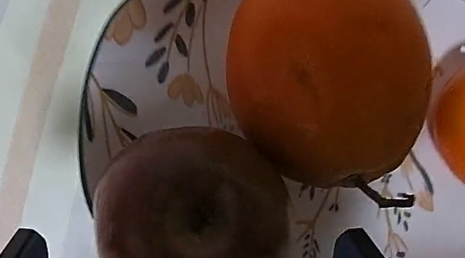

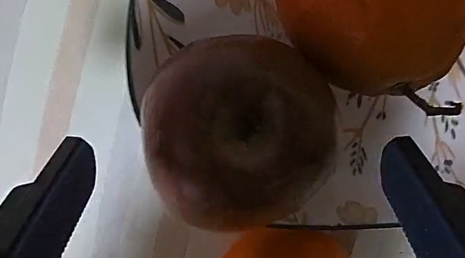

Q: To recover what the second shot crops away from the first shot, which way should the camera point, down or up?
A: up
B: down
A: A
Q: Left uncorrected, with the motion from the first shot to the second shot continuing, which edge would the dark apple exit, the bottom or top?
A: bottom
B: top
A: B
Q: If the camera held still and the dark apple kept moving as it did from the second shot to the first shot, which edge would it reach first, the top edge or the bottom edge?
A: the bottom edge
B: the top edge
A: A
